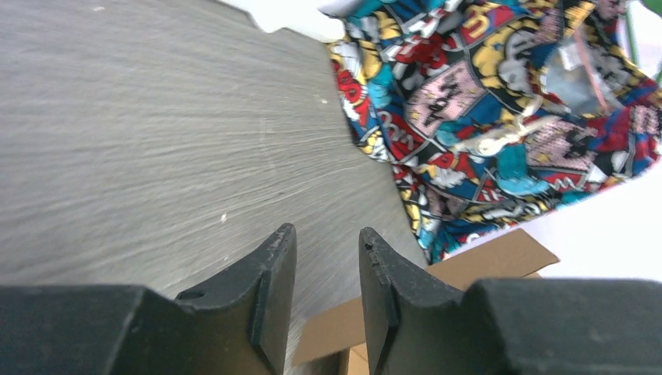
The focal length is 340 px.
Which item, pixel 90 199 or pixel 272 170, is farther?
pixel 272 170

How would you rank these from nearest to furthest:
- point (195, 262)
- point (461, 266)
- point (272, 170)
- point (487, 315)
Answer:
point (487, 315) → point (195, 262) → point (461, 266) → point (272, 170)

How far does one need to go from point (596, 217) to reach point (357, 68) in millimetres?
599

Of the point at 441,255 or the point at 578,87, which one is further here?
the point at 441,255

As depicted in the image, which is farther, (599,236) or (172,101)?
(599,236)

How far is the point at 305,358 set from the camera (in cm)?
25.3

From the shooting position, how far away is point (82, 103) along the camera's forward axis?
17.1 centimetres

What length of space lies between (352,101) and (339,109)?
32 millimetres

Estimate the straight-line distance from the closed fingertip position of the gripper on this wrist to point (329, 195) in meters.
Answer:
0.235

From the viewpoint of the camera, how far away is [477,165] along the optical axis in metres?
0.606

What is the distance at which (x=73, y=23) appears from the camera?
179 millimetres

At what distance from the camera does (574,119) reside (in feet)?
1.673

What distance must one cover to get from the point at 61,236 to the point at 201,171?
0.306 ft

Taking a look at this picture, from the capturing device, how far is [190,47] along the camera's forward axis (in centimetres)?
25.2

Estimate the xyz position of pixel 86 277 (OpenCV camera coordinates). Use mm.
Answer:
(-111, 40, 151)

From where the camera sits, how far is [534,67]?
0.467 metres

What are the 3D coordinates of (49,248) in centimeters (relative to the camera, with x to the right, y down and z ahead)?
(-12.0, 2.5, 14.2)

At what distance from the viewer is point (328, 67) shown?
1.618 ft

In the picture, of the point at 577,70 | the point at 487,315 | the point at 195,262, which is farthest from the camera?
the point at 577,70

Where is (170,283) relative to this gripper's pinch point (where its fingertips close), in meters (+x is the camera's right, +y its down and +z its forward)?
(-0.087, 0.035, 0.037)

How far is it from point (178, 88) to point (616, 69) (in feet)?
1.885

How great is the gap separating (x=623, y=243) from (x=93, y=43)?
909 mm

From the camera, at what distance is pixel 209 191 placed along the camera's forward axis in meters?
0.230

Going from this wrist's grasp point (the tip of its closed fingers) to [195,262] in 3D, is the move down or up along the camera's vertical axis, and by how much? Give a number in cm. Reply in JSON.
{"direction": "down", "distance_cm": 2.6}

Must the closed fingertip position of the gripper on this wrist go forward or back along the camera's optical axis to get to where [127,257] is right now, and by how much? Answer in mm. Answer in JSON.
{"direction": "forward", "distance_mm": 20}

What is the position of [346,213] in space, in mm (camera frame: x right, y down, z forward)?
(19, 29, 410)

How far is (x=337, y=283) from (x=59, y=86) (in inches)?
10.74
